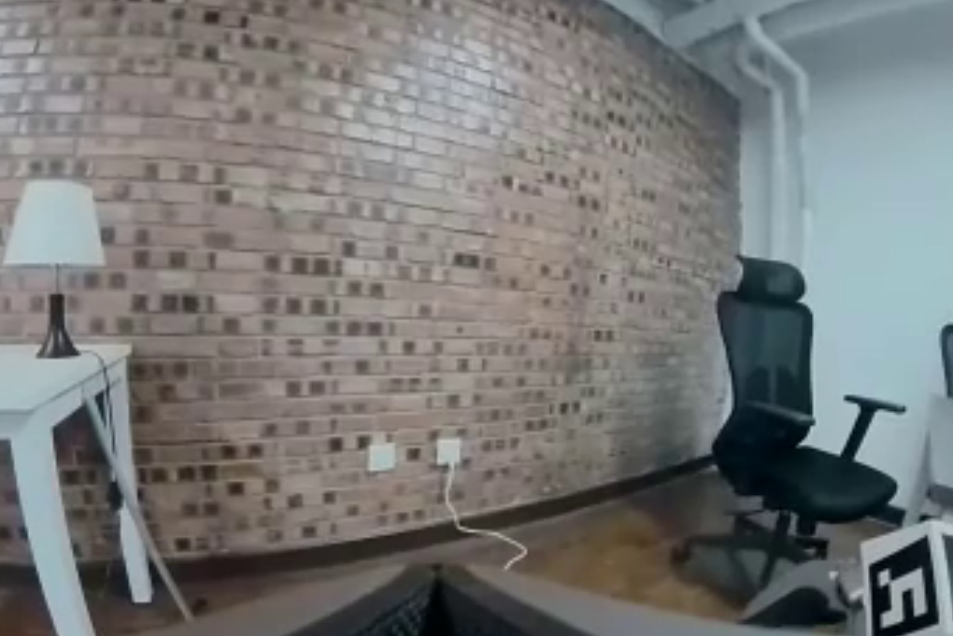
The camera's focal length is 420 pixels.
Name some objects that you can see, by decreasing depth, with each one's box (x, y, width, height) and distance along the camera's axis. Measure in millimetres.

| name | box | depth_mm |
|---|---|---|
| black office chair | [676, 258, 229, 333] | 1334 |
| white table lamp | [3, 179, 101, 180] | 667 |

